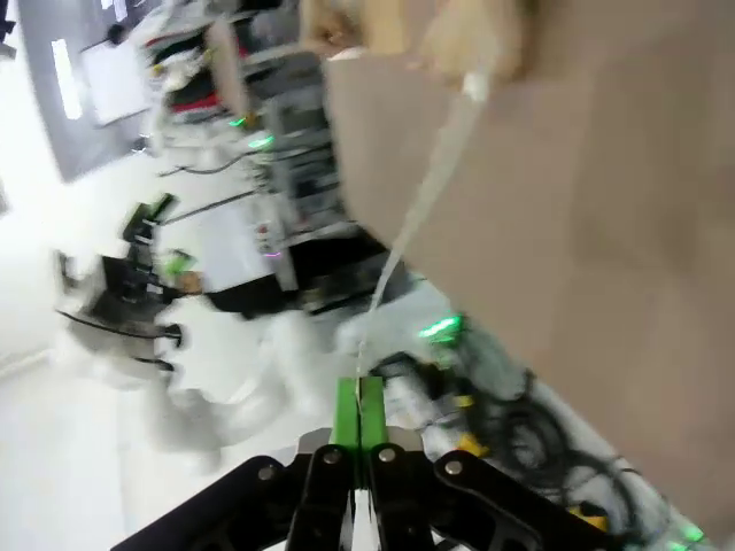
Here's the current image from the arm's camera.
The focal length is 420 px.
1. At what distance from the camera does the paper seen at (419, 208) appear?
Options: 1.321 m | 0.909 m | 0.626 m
0.626 m
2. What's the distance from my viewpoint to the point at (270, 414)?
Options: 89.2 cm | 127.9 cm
89.2 cm
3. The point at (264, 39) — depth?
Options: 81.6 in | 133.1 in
81.6 in
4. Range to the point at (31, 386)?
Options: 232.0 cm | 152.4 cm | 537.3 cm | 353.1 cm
232.0 cm
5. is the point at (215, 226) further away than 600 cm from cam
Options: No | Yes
No
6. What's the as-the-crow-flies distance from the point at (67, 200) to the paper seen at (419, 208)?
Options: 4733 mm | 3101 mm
3101 mm
